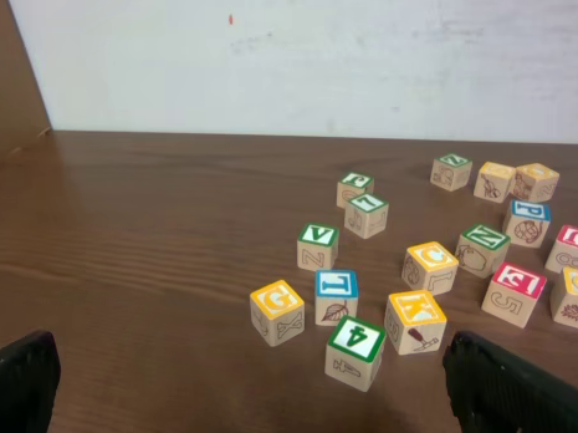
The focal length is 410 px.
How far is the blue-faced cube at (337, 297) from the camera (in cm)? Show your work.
Actual span ≈ 3.0 cm
Edge pixels: (315, 297), (357, 297)
Apparent span = 357 - 315 = 42 px
Distance = focal length * actual span / apparent span = 410 * 3.0 / 42 = 29.3 cm
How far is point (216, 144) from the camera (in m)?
0.611
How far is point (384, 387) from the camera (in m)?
0.261
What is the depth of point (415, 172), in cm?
49.7
